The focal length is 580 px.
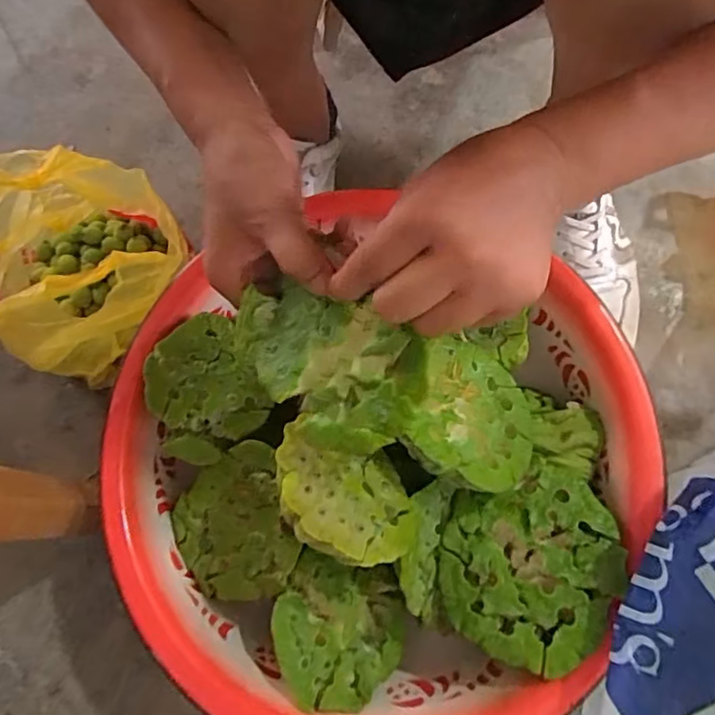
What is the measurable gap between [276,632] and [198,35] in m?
0.348

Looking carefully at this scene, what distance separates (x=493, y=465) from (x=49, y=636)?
13.73 inches

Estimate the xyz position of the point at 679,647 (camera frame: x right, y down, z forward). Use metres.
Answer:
(0.158, 0.138, 0.314)

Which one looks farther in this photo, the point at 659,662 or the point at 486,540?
the point at 486,540

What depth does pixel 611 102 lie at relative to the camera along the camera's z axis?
256 mm

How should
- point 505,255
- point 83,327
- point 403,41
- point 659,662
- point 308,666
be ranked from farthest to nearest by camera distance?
point 403,41 > point 83,327 > point 308,666 > point 659,662 > point 505,255

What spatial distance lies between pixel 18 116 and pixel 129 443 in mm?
421

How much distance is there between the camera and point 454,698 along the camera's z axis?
374 mm

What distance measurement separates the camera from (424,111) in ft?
1.887

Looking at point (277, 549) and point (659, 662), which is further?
point (277, 549)

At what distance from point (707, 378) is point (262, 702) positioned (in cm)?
41.1

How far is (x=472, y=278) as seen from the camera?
24.0cm

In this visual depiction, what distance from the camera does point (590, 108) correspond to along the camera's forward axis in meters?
0.257

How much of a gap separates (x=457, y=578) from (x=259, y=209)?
0.806ft

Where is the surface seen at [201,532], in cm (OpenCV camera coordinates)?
(-10.4, 11.1, 40.5)

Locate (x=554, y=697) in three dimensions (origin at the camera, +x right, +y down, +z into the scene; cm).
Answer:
(10.6, 17.9, 34.9)

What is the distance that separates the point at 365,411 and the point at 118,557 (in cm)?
18.8

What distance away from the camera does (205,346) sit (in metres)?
0.407

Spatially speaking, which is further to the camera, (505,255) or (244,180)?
(244,180)

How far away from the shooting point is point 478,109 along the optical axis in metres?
0.571

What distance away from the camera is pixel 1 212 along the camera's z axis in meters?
0.466

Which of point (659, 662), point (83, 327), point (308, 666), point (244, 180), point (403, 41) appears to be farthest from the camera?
point (403, 41)

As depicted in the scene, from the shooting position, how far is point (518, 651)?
0.352 meters
